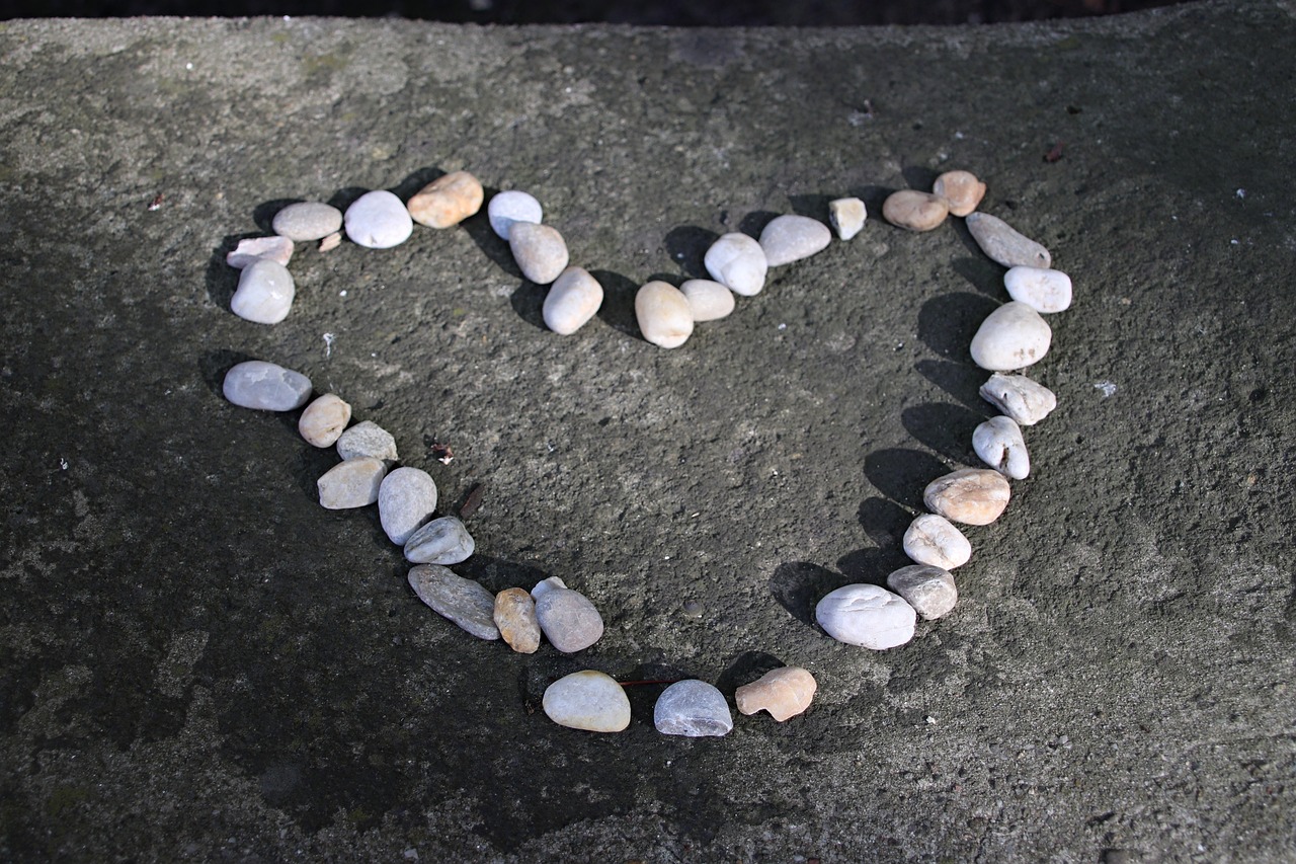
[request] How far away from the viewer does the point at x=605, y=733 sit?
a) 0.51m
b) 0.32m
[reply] a) 0.51m
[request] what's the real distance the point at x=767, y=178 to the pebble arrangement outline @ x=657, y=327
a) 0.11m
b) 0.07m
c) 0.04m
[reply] a) 0.11m
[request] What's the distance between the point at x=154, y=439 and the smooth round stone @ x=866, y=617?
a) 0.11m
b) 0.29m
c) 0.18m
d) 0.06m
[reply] b) 0.29m
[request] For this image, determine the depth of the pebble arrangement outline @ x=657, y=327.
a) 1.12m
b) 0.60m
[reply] b) 0.60m
